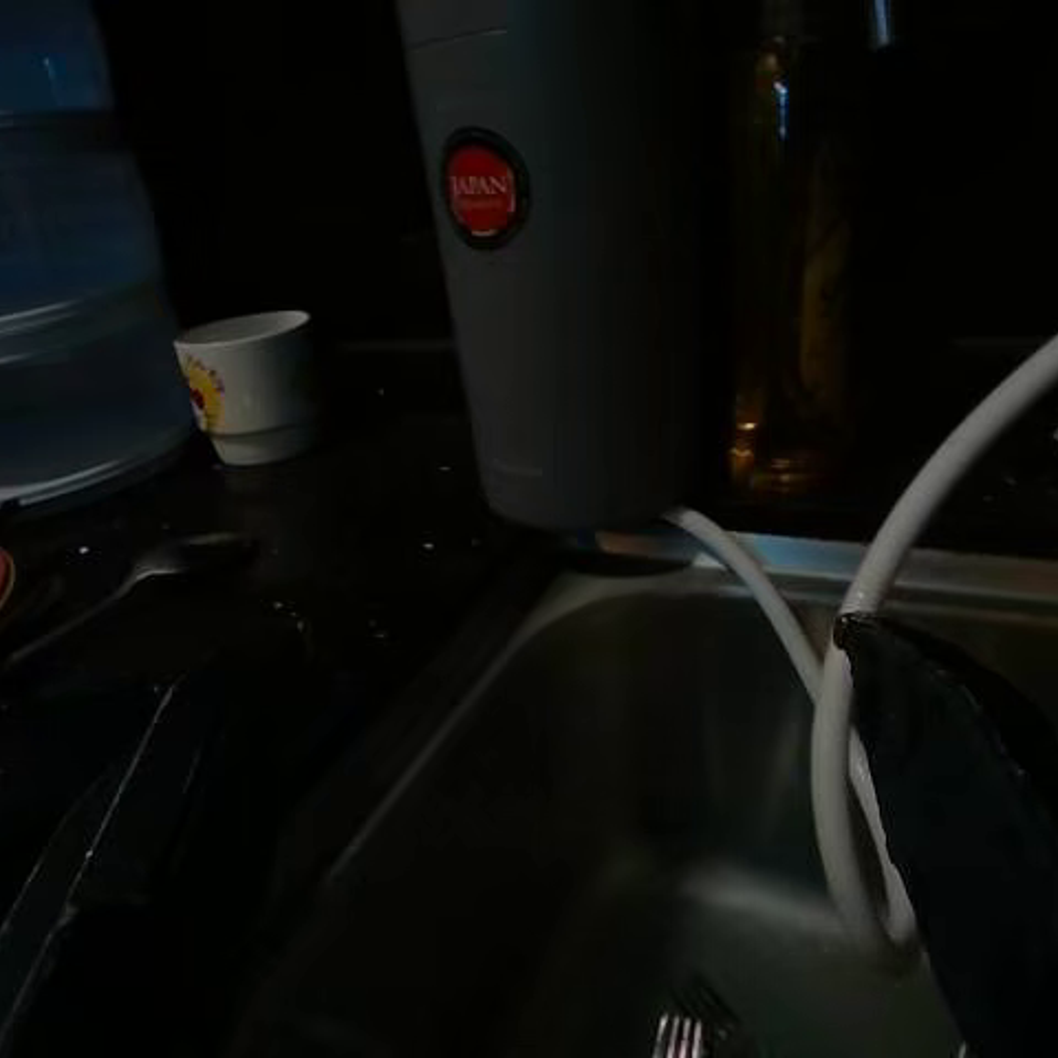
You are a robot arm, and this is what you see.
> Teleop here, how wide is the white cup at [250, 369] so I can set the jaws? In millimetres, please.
75 millimetres.
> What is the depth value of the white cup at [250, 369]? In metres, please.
0.541 metres.
